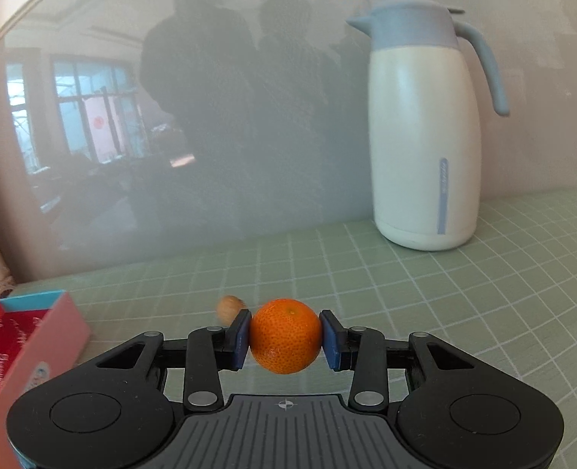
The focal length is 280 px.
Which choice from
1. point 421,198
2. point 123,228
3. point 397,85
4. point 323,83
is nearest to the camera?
point 397,85

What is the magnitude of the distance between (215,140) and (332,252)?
8.10 inches

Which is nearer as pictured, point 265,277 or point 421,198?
point 421,198

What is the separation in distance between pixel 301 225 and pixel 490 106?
351mm

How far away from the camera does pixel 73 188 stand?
363 mm

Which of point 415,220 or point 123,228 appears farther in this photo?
point 123,228

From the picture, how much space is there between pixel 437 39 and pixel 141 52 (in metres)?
0.357

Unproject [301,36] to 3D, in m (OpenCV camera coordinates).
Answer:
(0.017, -0.248, 0.292)

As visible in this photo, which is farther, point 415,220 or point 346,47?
point 346,47

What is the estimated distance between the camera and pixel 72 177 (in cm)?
35.6

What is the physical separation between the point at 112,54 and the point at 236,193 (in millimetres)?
287

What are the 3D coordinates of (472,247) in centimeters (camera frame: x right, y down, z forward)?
(20.1, 1.1, 26.4)

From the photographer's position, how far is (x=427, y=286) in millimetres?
230

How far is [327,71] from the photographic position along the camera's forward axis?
12.29 inches

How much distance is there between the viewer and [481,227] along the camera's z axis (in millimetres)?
294

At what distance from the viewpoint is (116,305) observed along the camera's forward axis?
280 mm

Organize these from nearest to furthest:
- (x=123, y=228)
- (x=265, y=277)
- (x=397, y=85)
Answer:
(x=397, y=85) → (x=265, y=277) → (x=123, y=228)

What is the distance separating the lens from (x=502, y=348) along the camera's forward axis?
0.490 ft

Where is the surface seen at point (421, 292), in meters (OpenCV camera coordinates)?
(0.116, 0.050, 0.224)

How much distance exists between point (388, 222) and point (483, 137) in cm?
23.5

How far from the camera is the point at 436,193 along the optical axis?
0.242 meters

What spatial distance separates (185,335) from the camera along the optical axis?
227mm
